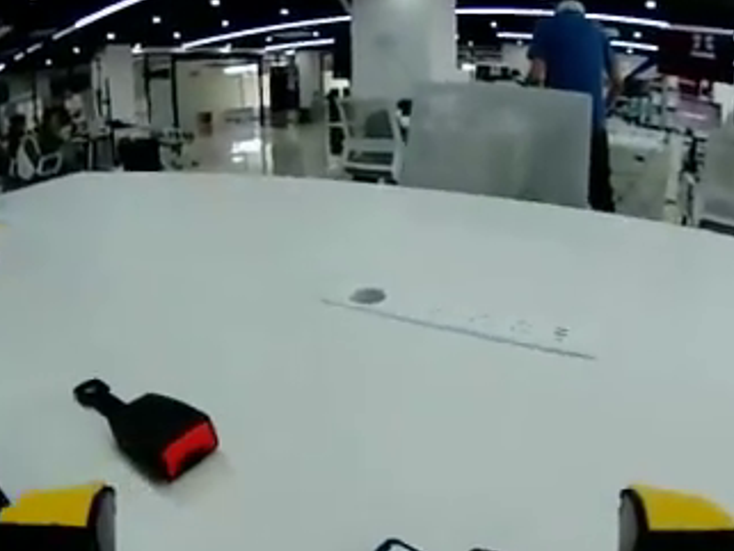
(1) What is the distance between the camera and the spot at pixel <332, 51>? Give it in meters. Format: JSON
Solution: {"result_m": 5.600}
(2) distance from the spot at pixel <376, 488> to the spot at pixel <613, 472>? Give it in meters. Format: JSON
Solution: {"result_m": 0.162}
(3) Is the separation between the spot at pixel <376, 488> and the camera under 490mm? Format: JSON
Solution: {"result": true}
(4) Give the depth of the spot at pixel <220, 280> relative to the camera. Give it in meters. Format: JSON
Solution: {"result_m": 0.603}
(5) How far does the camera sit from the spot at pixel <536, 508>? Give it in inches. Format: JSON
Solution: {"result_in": 10.1}
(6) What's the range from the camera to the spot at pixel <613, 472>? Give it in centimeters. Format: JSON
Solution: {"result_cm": 27.8}
